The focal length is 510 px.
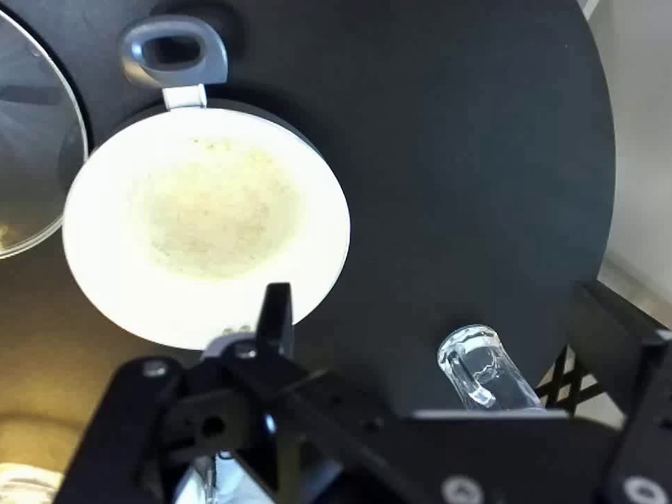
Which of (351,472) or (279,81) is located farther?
(279,81)

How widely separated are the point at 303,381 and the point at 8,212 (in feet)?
1.694

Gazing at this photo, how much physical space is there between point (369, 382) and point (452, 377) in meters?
0.117

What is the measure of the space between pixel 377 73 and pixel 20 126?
0.333 meters

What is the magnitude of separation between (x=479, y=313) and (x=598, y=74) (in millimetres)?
322

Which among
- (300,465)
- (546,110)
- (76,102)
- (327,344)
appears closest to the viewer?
(300,465)

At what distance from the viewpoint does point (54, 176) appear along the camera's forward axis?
0.494 metres

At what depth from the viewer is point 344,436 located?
0.082 meters

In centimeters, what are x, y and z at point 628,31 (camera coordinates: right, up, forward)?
(52.0, 39.1, 91.3)

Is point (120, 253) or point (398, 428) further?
point (120, 253)

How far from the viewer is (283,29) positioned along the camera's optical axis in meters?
0.467

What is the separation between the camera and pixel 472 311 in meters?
0.689

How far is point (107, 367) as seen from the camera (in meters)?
0.617

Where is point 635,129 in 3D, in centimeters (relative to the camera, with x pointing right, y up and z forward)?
(53.8, 22.1, 92.2)

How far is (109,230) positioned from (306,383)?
458mm

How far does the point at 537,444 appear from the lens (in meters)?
0.089

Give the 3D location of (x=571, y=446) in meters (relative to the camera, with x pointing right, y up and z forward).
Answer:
(0.041, -0.034, 0.088)

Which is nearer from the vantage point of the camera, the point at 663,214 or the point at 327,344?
the point at 327,344

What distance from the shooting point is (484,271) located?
0.658 meters

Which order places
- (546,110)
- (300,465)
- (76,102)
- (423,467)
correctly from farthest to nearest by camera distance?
(546,110), (76,102), (300,465), (423,467)

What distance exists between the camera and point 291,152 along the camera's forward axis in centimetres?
48.6

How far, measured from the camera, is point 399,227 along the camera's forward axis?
60.0 centimetres

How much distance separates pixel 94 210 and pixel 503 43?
0.426 metres
